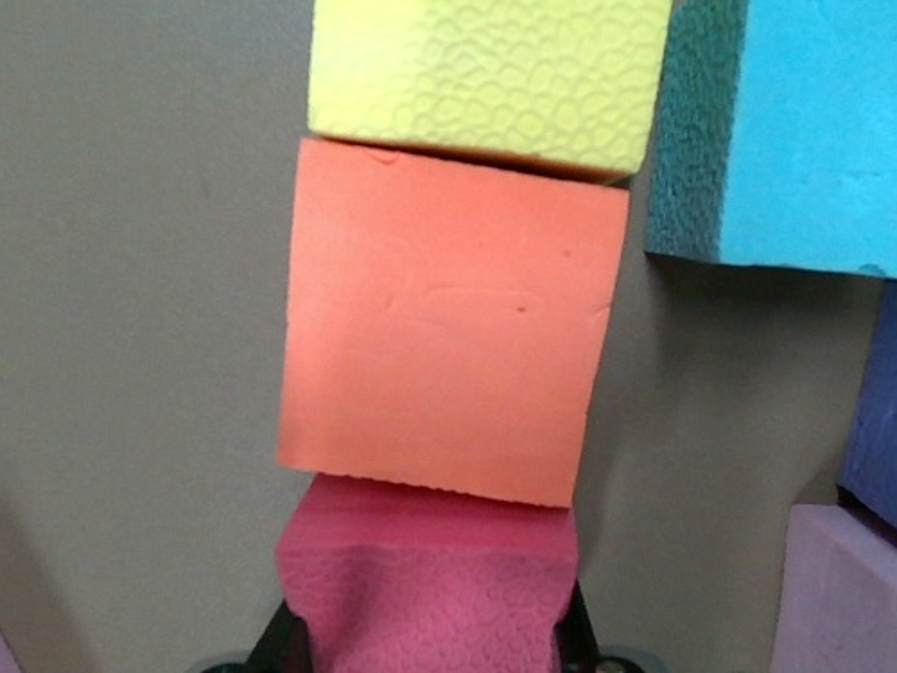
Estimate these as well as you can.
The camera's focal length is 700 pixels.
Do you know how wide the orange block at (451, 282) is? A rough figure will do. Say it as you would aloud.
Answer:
five centimetres
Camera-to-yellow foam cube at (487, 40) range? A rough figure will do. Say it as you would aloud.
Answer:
eleven centimetres
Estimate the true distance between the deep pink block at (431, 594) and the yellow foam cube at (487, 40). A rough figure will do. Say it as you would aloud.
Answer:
ten centimetres
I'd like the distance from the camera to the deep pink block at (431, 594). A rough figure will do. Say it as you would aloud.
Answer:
thirteen centimetres
